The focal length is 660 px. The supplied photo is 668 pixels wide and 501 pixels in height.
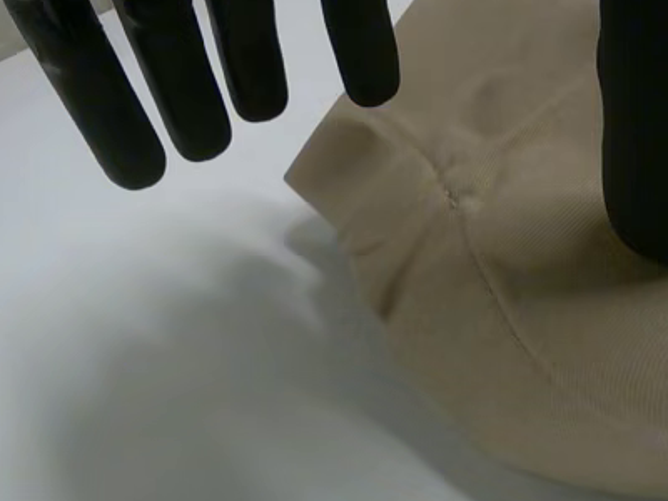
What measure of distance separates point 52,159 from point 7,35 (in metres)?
0.278

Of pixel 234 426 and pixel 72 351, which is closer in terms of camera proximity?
pixel 234 426

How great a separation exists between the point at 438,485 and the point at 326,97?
211 millimetres

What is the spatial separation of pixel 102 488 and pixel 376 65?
12.1cm

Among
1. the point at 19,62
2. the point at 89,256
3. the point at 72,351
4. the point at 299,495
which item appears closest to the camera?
the point at 299,495

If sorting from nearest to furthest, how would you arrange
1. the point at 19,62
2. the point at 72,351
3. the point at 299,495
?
the point at 299,495, the point at 72,351, the point at 19,62

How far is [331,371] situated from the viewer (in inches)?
6.67

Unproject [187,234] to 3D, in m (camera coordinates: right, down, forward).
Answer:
(-0.053, -0.006, 0.240)

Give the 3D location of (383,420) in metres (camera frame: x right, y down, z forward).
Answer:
(0.011, 0.039, 0.154)

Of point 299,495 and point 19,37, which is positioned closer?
point 299,495

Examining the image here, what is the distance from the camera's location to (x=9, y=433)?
0.180 metres

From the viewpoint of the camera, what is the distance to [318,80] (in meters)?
0.327

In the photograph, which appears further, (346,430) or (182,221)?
(182,221)

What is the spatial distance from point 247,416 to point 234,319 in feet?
0.125

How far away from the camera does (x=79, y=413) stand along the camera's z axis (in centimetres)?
17.9

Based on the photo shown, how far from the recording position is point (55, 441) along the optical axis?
0.173m

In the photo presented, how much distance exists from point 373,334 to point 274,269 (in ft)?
0.156

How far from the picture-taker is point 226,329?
7.56 inches

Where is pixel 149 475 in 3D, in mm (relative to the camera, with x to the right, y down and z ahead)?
(-44, 53, 156)

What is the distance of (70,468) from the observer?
0.539ft

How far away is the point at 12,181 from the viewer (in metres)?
0.326

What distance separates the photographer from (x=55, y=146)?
34.8 centimetres

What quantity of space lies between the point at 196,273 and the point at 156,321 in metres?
0.023
